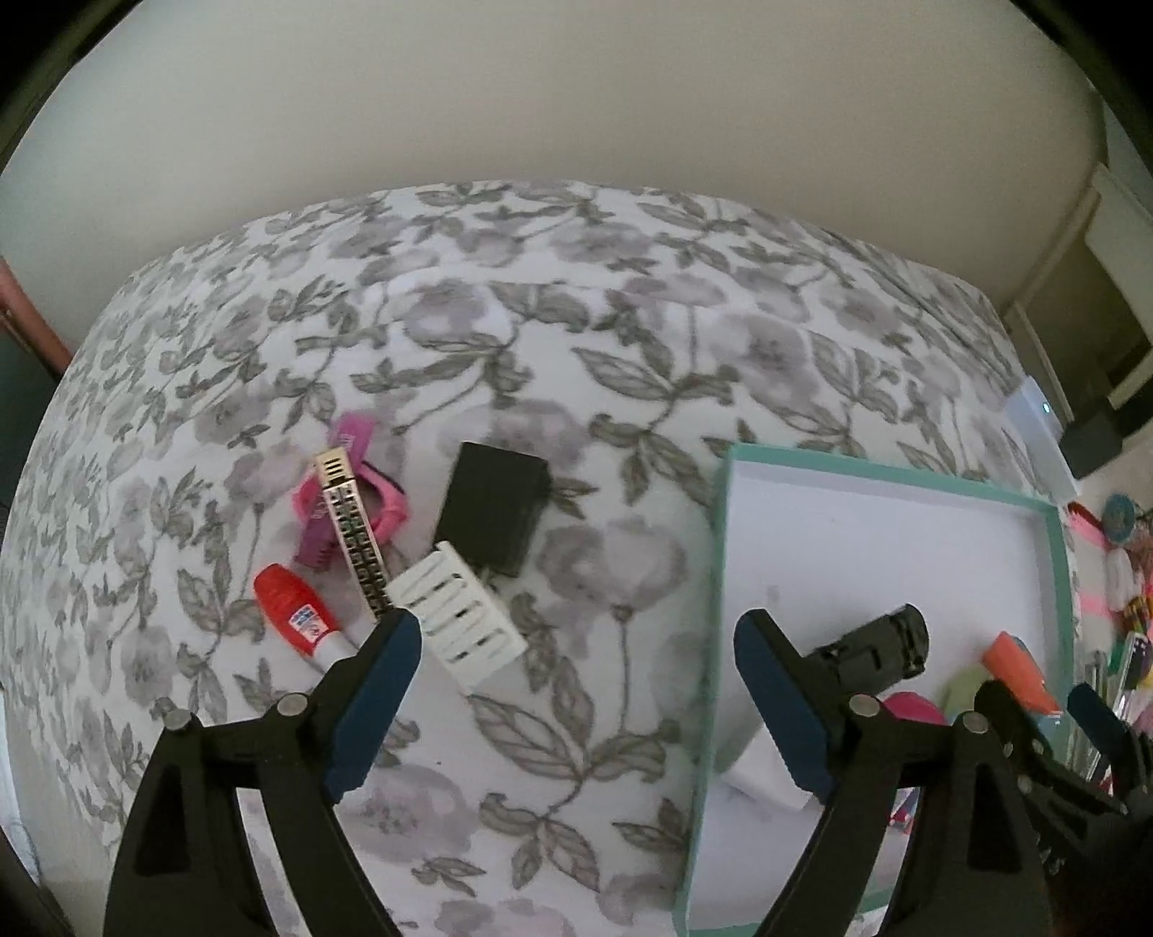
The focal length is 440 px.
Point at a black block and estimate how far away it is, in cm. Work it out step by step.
Pixel: (494, 509)
Edge pixels: (444, 498), (537, 525)
Size in the image = √((537 − 444)² + (525 − 498)²) = 97 px
Real size ≈ 4.2 cm
Distance from the camera = focal length × real size / size in the image = 440 × 4.2 / 97 = 19.1 cm
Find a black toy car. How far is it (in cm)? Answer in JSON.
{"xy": [876, 646], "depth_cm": 15.4}
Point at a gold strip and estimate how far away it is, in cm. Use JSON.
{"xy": [354, 530], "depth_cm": 17.2}
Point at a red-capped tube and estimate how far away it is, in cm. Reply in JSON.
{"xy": [296, 613], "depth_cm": 17.1}
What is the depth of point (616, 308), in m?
0.247
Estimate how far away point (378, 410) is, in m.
0.235
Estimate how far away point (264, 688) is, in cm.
17.3
